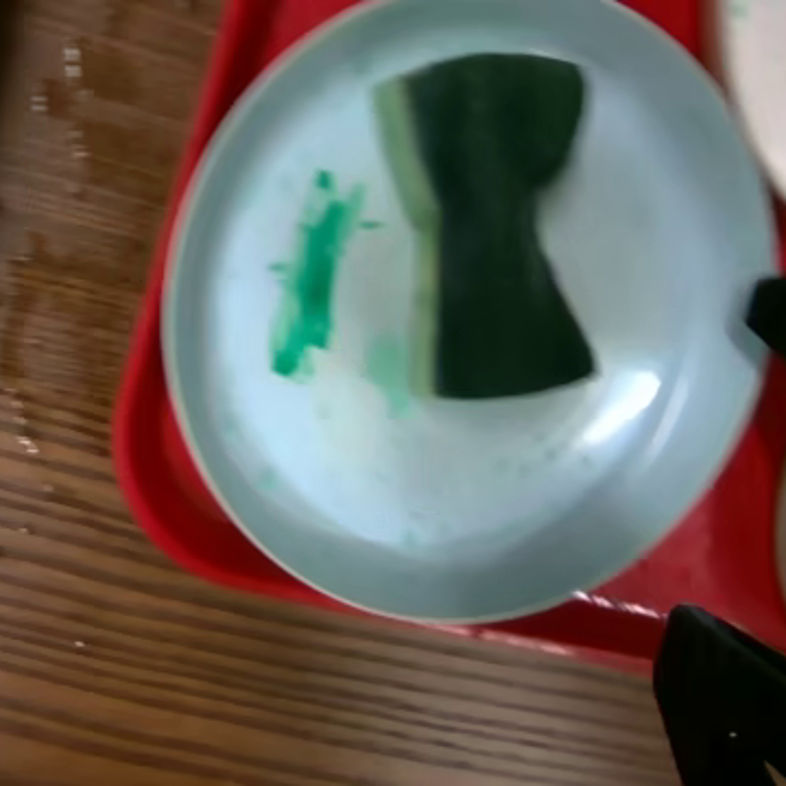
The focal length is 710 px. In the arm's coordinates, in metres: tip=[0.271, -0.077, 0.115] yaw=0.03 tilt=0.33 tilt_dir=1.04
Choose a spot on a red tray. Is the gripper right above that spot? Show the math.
Red tray: at (708, 568)
Going straight down, the gripper lands at: (229, 439)
Gap right in the image ≈ 0.176 m
Gap up in the image ≈ -0.058 m
Image right, in the arm's axes = (cos(yaw), sin(yaw)) = (cos(0.03), sin(0.03)) = (1.000, 0.030)
Image up, in the arm's axes = (-sin(yaw), cos(yaw)) = (-0.030, 1.000)
Move = gap right × image right + gap up × image up = 0.176 × (1.000, 0.030) + (-0.058) × (-0.030, 1.000) = (0.178, -0.053) m
New position = tip + move = (0.271, -0.077) + (0.178, -0.053) = (0.449, -0.130) m
Distance to move = √(0.178² + (-0.053)²) = 0.186 m
Lined up (within 0.02 m)? 0.186 ≥ 0.02, so no
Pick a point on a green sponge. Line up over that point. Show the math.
Green sponge: at (481, 112)
Going straight down, the gripper lands at: (229, 439)
Gap right in the image ≈ 0.061 m
Gap up in the image ≈ 0.088 m
Image right, in the arm's axes = (cos(yaw), sin(yaw)) = (cos(0.03), sin(0.03)) = (1.000, 0.030)
Image up, in the arm's axes = (-sin(yaw), cos(yaw)) = (-0.030, 1.000)
Move = gap right × image right + gap up × image up = 0.061 × (1.000, 0.030) + 0.088 × (-0.030, 1.000) = (0.058, 0.090) m
New position = tip + move = (0.271, -0.077) + (0.058, 0.090) = (0.329, 0.013) m
Distance to move = √(0.058² + 0.090²) = 0.107 m
Lined up before moving (within 0.02 m)? 0.107 ≥ 0.02, so no
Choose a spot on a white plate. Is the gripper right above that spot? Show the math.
White plate: at (446, 509)
Going straight down, the gripper lands at: (229, 439)
Gap right in the image ≈ 0.070 m
Gap up in the image ≈ -0.027 m
Image right, in the arm's axes = (cos(yaw), sin(yaw)) = (cos(0.03), sin(0.03)) = (1.000, 0.030)
Image up, in the arm's axes = (-sin(yaw), cos(yaw)) = (-0.030, 1.000)
Move = gap right × image right + gap up × image up = 0.070 × (1.000, 0.030) + (-0.027) × (-0.030, 1.000) = (0.071, -0.025) m
New position = tip + move = (0.271, -0.077) + (0.071, -0.025) = (0.342, -0.102) m
Distance to move = √(0.071² + (-0.025)²) = 0.075 m
Lined up (within 0.02 m)? 0.075 ≥ 0.02, so no
